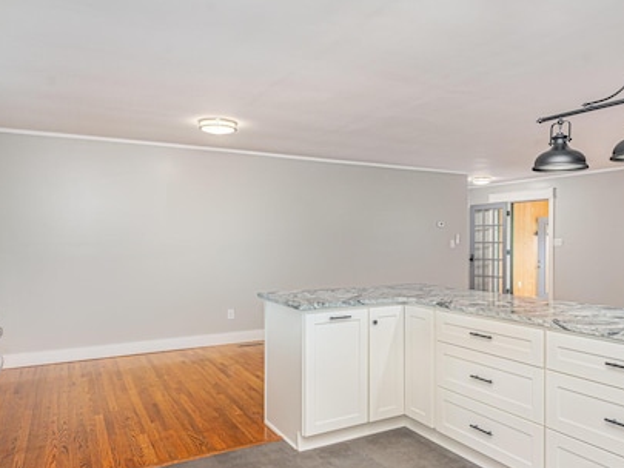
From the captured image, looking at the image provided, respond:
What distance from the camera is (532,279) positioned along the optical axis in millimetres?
8678

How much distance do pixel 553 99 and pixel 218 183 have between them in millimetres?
3731

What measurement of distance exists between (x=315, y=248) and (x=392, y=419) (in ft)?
11.4

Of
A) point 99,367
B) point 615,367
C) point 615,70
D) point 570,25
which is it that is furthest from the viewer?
point 99,367

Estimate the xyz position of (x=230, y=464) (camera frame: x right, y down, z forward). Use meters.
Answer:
(-0.45, 1.31, 2.81)

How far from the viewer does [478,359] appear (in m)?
2.60

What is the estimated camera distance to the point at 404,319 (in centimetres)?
315

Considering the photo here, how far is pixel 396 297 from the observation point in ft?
10.4

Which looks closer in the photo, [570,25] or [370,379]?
[570,25]

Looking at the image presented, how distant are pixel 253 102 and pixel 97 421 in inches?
101

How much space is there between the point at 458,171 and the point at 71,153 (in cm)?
529

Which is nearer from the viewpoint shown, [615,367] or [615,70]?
[615,367]

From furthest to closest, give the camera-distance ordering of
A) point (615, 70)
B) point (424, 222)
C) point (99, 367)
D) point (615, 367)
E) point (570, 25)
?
point (424, 222), point (99, 367), point (615, 70), point (570, 25), point (615, 367)

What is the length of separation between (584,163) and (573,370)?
1.23m

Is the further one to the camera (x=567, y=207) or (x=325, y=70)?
(x=567, y=207)

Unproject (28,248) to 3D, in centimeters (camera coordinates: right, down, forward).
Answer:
(-273, 15, 498)

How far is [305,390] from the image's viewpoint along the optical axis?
2.88 meters

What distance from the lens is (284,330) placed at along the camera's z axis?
10.2 feet

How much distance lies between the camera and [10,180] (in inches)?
194

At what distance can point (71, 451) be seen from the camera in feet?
10.0

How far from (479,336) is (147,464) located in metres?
2.02

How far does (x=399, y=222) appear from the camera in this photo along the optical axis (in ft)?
23.5

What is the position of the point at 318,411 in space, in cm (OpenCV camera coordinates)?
(4, 107, 292)
